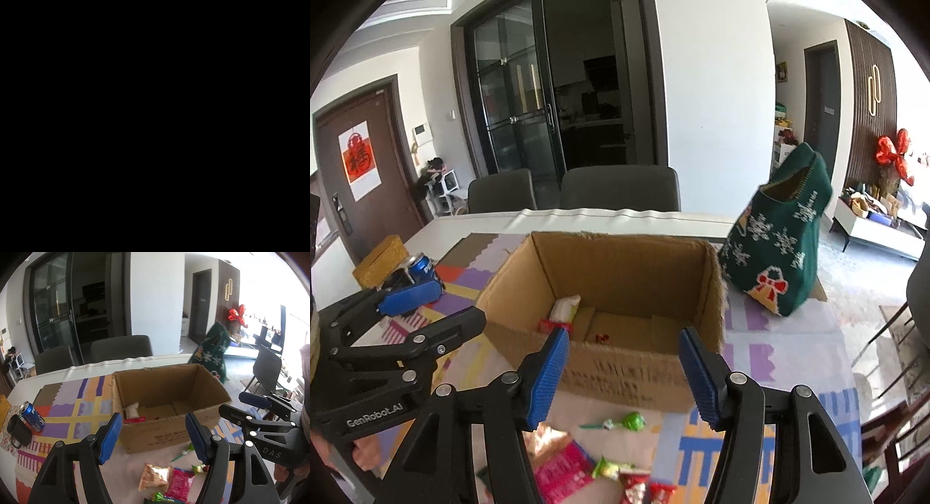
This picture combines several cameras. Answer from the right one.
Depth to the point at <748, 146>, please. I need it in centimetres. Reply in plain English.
The point at <748, 146> sits about 105.5 centimetres away.
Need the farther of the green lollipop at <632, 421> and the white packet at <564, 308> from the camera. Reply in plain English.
That would be the white packet.
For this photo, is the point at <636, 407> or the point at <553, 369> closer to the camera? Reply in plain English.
The point at <553, 369>, I think.
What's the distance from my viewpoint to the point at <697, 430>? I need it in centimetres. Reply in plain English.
Its depth is about 22.3 centimetres.
